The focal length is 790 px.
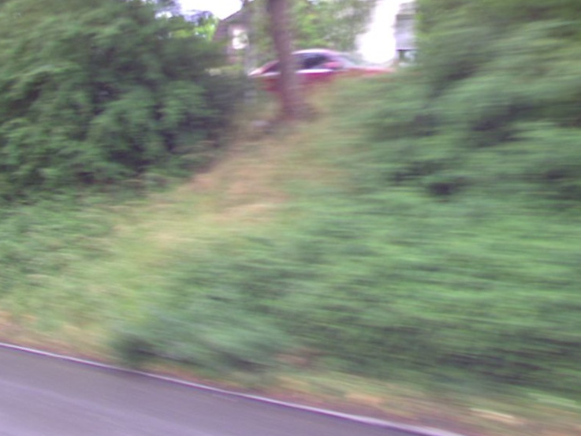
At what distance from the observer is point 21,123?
12.7 metres

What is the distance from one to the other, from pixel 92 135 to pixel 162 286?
388cm

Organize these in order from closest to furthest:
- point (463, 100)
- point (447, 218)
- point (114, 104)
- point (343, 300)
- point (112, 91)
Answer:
point (343, 300), point (447, 218), point (463, 100), point (114, 104), point (112, 91)

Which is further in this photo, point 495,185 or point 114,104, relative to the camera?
point 114,104

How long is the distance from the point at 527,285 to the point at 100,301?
17.5 feet

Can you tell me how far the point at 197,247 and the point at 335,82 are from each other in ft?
13.8

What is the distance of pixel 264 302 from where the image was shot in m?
7.49

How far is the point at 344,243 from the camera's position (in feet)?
23.1

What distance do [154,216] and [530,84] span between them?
6.33 meters

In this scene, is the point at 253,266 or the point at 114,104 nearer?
the point at 253,266

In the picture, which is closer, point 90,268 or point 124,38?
point 90,268

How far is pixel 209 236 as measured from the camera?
999cm

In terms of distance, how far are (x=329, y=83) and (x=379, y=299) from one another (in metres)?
8.82

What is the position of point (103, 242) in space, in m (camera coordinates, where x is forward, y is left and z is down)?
(11.02, 2.61, 0.33)

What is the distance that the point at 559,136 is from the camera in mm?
6203

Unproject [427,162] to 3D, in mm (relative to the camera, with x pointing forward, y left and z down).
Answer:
(8139, -1421, -561)

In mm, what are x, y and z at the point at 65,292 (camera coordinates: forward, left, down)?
(9860, 2803, 889)

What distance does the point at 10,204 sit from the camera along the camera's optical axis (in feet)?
43.2

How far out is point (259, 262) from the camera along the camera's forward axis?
841 cm

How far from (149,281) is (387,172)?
10.2 ft

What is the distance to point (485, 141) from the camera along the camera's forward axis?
303 inches

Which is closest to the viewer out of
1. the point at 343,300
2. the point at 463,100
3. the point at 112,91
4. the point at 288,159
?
the point at 343,300

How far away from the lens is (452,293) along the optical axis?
19.9 feet
